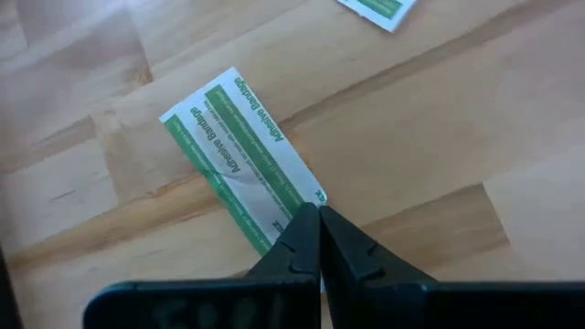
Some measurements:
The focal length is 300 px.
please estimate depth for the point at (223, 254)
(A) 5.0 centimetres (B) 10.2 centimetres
(B)
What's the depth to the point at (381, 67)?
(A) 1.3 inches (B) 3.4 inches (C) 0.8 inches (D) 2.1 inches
(B)
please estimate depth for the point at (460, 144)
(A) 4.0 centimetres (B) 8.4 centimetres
(B)
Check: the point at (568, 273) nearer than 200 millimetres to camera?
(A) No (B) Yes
(B)
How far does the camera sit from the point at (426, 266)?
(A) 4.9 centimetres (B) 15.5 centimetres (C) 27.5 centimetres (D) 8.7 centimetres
(D)
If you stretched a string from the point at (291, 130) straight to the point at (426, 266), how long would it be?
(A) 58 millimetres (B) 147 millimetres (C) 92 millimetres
(A)
